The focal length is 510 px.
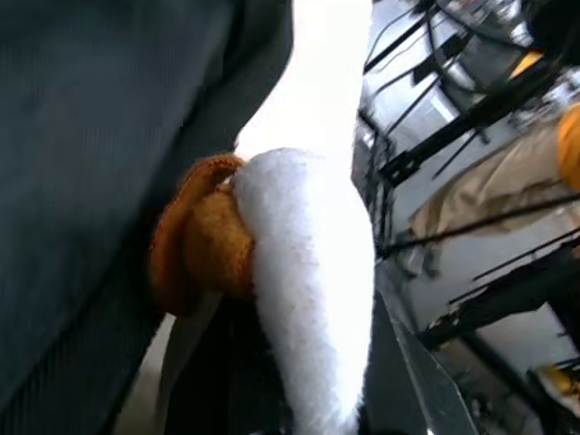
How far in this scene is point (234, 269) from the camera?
0.199ft

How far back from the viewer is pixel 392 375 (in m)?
0.06

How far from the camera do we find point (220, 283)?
63 mm

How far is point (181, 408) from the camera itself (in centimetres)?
6.1

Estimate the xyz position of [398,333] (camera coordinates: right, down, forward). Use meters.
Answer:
(0.014, 0.015, 0.069)

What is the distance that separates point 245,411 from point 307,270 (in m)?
0.02

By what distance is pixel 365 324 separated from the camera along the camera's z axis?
63 millimetres

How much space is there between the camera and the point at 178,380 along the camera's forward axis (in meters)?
0.06

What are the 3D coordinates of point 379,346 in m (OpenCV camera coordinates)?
(0.011, 0.016, 0.066)

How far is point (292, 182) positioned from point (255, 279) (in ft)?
0.04

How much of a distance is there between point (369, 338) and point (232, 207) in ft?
0.08

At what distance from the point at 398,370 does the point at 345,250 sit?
1.6cm

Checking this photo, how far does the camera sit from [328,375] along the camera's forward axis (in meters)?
0.06

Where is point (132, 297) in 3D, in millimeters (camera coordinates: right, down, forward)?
(-27, 14, 85)

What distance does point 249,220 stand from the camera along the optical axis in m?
0.06

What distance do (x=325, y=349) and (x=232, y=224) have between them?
0.063ft

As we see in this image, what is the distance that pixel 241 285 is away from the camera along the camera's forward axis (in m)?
0.06
